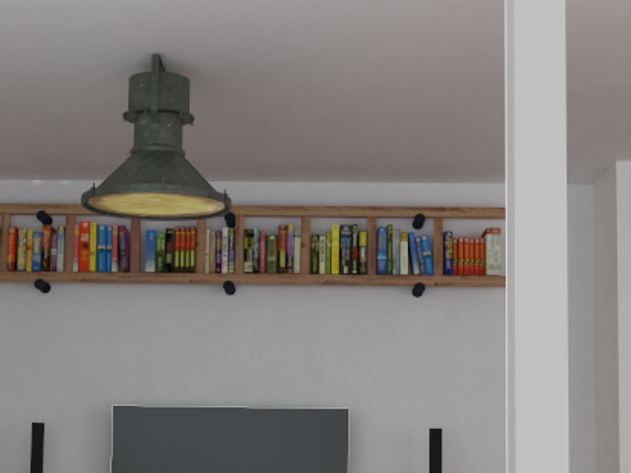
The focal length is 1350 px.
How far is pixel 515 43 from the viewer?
234cm

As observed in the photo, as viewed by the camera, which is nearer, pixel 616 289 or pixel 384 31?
pixel 384 31

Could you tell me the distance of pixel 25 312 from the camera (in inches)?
286

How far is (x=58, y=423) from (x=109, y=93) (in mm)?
2218

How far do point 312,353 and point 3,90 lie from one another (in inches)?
93.3

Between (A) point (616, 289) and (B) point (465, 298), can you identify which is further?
(B) point (465, 298)

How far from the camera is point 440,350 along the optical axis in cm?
724

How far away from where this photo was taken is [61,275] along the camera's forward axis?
7148mm

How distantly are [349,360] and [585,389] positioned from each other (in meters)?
1.26

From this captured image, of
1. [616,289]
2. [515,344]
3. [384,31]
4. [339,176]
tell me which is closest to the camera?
[515,344]

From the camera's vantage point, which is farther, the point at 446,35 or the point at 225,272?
the point at 225,272

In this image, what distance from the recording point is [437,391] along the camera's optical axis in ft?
23.6

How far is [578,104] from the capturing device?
584 centimetres

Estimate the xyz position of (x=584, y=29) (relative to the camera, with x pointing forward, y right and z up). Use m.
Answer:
(4.88, 0.94, 0.72)

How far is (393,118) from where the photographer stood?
6.07m

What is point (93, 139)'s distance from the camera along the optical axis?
648 centimetres

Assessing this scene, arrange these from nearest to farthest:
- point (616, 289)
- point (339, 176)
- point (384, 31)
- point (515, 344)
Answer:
point (515, 344) → point (384, 31) → point (616, 289) → point (339, 176)

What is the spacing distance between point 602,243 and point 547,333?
4997mm

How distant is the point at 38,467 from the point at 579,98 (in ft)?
10.8

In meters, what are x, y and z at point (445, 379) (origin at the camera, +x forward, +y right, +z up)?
(7.21, 0.69, -0.76)

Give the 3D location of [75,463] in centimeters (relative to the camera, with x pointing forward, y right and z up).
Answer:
(713, -128, -121)

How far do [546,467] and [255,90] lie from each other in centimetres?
363

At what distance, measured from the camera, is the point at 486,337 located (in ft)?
23.8
